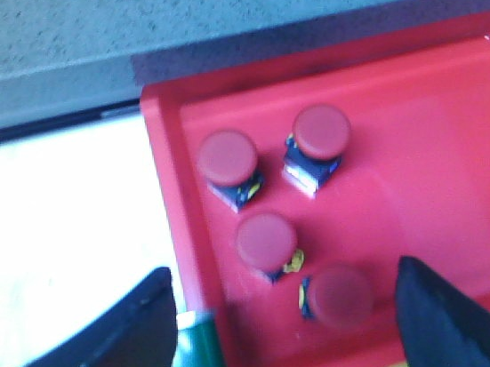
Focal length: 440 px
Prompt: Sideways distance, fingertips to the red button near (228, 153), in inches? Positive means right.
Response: -1.5

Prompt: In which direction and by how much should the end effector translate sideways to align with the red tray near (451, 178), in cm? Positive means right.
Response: +13.2

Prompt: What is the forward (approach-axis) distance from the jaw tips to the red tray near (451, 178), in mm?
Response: 235

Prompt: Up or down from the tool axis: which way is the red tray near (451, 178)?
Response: down

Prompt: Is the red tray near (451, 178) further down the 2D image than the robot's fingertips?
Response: no

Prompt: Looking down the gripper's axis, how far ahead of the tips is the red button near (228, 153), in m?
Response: 0.160

